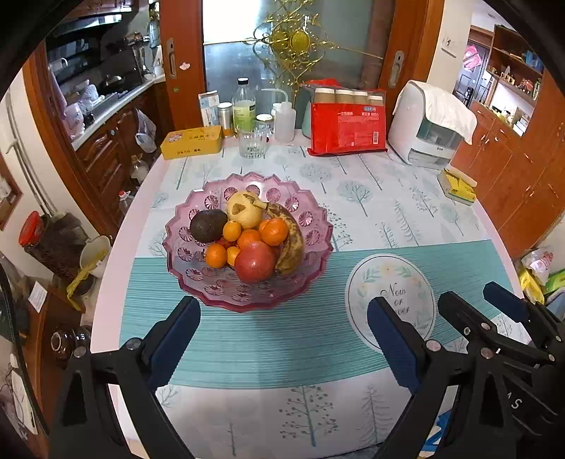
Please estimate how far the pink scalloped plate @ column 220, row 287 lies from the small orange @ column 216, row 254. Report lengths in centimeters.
About 5.5cm
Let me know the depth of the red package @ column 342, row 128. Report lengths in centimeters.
About 54.3cm
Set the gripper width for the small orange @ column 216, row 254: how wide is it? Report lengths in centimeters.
About 3.5cm
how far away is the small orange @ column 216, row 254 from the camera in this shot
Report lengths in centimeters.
About 33.8cm
